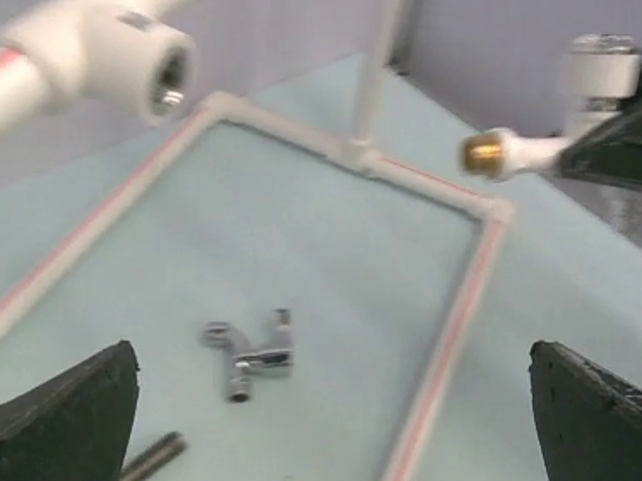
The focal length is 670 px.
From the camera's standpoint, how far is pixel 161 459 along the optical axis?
535mm

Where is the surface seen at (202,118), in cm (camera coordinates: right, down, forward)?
(-14.7, -15.1, 85.4)

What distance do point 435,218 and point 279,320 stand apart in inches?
10.13

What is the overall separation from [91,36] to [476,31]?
0.77 m

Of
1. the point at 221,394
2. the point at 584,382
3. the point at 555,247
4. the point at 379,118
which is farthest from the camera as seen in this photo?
the point at 379,118

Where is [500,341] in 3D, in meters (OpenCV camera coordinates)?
(0.188, 0.106, 0.689)

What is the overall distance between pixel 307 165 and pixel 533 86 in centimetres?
32.1

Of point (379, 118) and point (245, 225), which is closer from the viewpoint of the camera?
point (245, 225)

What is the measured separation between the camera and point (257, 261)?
72.6cm

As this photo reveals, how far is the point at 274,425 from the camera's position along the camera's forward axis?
588 millimetres

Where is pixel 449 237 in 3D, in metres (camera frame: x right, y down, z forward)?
(0.153, -0.003, 0.792)

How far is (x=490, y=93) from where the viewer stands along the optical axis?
946 millimetres

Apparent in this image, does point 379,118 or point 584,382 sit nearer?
point 584,382

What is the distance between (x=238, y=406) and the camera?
0.60 meters

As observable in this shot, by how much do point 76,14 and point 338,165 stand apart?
0.63m

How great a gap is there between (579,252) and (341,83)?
0.42 metres

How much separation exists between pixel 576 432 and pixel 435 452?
0.50 meters

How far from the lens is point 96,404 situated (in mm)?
126

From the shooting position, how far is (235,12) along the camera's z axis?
31.56 inches

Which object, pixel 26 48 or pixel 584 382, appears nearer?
pixel 584 382

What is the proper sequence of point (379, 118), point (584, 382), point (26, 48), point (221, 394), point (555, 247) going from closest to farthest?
point (584, 382), point (26, 48), point (221, 394), point (555, 247), point (379, 118)

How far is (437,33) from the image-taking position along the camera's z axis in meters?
0.97

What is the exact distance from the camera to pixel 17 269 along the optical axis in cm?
67.3
